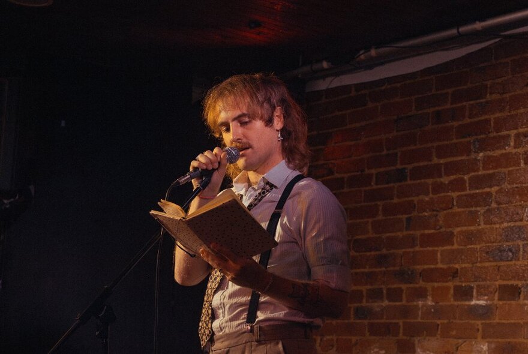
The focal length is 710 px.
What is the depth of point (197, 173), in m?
2.268
